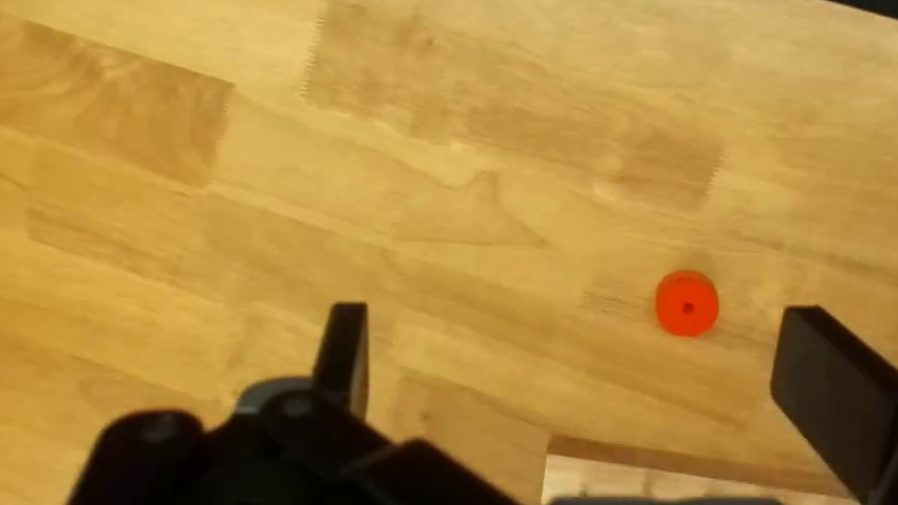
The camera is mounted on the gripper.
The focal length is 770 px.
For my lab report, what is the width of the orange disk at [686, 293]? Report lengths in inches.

approximately 1.4 inches

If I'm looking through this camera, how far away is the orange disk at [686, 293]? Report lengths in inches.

approximately 18.7 inches

